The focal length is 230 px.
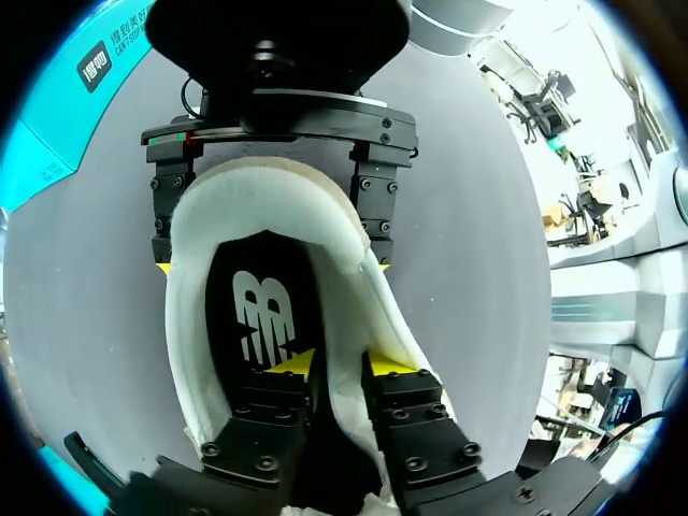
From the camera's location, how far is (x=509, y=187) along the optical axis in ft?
0.822

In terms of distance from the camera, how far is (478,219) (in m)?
0.215

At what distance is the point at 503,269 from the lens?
22.0 centimetres

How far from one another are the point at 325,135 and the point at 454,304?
7.02 inches

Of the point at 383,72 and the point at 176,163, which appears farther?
the point at 383,72

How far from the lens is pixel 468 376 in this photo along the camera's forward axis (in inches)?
7.37

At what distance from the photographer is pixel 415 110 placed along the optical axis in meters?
0.213

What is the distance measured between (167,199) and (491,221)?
296 millimetres

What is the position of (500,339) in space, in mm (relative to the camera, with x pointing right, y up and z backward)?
(184, -88, -208)

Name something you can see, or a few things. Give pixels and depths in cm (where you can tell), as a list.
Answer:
- padded side wall [356, 312]
- black insole [262, 312]: 10.5 cm

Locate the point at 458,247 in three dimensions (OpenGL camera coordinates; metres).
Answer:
(0.112, 0.015, -0.199)

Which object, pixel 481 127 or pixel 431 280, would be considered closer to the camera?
pixel 431 280

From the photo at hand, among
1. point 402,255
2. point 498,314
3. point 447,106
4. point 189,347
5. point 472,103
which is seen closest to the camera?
point 189,347

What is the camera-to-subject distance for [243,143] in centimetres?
15.1

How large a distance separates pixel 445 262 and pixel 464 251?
0.103 feet

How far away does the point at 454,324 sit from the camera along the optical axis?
7.36 inches

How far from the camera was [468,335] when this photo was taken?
19.1 cm
